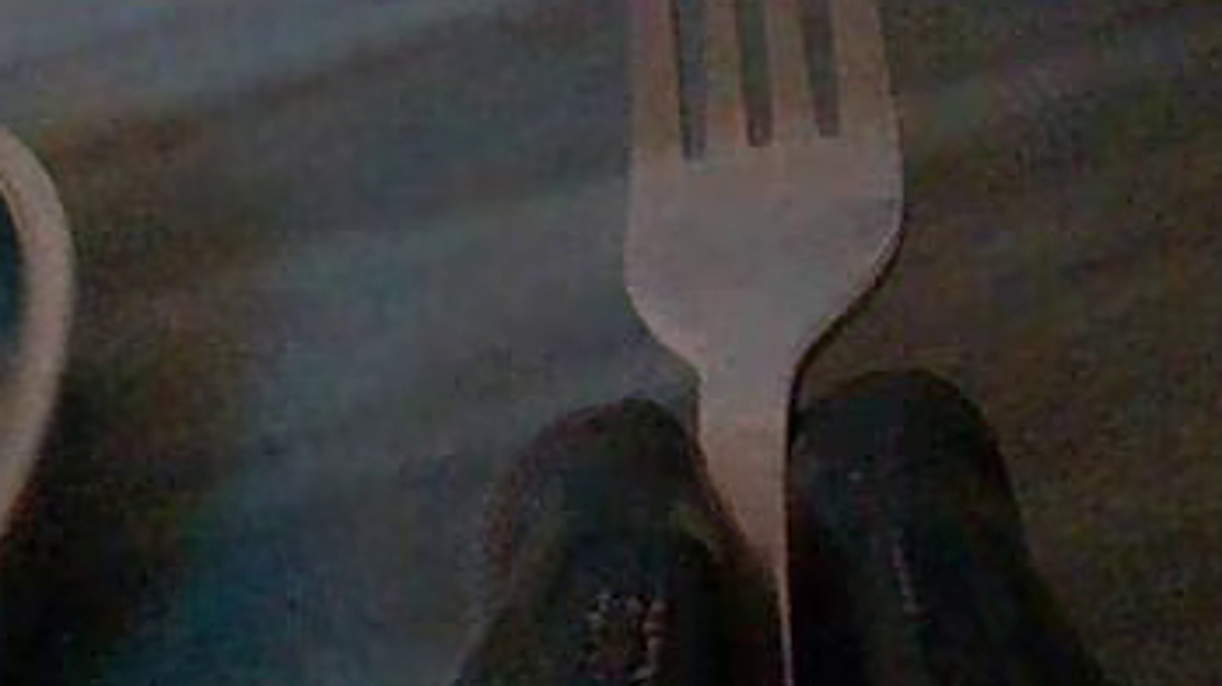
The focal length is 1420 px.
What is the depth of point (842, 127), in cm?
12.9
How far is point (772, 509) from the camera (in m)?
0.10
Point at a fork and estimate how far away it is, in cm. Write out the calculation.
Position in the image: (758, 225)
Endpoints: (628, 286), (873, 284)
Size in the image = sqrt((873 - 628)^2 + (286 - 284)^2) = 245 px
Physical size: about 2.1 cm
Distance from the camera = focal length * physical size / size in the image = 1420 * 2.1 / 245 = 12.2 cm
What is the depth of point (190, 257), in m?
0.20
